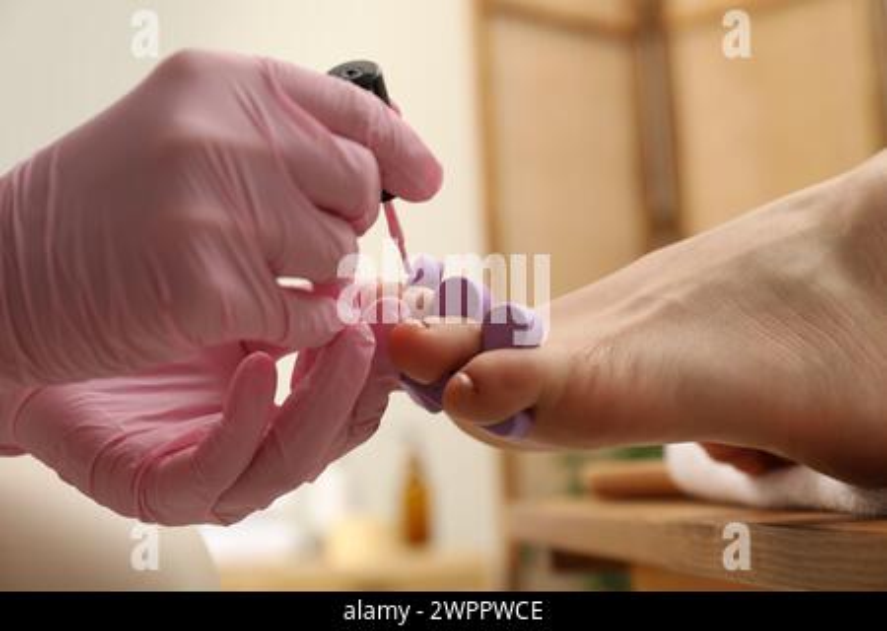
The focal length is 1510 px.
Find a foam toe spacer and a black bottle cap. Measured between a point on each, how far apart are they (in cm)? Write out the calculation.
Foam toe spacer: at (491, 334), depth ≈ 40.5 cm
Black bottle cap: at (367, 83), depth ≈ 39.8 cm
Offset in the image plane ≈ 7.4 cm
Depth offset = 40.5 − 39.8 = 0.7 cm
Distance = √(offset in the image plane² + depth offset²) = √(7.4² + 0.7²) = 7.4 cm
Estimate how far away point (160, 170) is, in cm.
35.9
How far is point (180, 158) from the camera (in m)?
0.36
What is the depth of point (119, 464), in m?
0.43
